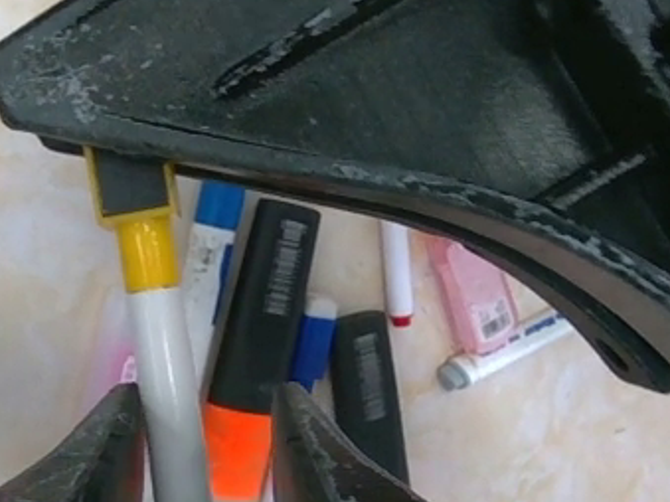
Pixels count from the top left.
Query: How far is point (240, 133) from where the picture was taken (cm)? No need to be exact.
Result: About 12 cm
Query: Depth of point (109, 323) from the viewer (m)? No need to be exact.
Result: About 0.27 m
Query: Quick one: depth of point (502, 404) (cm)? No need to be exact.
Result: About 37 cm
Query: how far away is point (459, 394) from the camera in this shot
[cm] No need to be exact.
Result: About 36 cm
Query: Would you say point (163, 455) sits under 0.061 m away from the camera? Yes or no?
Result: No
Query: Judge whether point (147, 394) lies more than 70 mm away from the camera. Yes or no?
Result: Yes
